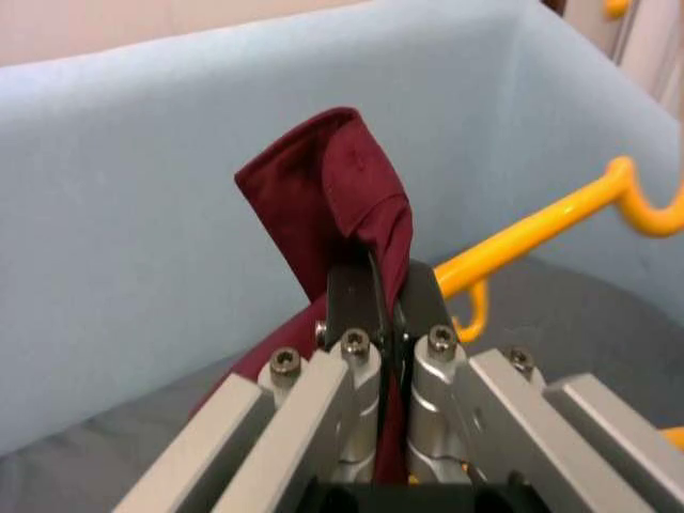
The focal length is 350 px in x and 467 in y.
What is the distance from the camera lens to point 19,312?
0.449 meters

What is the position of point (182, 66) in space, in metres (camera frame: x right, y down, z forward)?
(-0.208, -0.191, 0.460)

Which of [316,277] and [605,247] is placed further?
[605,247]

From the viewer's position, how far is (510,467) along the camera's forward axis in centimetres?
6.7

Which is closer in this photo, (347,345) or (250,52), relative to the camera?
(347,345)

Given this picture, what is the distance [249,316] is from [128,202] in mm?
224

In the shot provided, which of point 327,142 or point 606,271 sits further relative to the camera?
point 606,271

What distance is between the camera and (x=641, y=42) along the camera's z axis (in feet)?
2.925

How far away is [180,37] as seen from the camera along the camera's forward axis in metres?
0.482

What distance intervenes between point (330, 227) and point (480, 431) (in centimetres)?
7.4

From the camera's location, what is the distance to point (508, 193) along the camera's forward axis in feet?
2.367

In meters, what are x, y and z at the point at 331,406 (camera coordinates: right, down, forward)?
(-0.001, 0.023, 0.071)

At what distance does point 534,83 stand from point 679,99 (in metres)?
0.516

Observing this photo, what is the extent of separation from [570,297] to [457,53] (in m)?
0.369

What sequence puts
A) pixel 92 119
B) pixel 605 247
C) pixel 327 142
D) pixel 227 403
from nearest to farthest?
pixel 227 403 < pixel 327 142 < pixel 92 119 < pixel 605 247

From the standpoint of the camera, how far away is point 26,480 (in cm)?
45.5

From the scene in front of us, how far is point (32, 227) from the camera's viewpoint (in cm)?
42.8

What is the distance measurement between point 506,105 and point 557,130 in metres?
0.104

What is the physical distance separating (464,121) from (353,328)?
644 millimetres

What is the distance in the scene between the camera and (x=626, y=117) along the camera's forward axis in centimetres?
52.1

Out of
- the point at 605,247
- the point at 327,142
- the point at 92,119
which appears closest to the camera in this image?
the point at 327,142

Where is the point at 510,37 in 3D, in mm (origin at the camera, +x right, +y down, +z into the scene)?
(319, -306, 638)

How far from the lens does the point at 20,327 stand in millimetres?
455
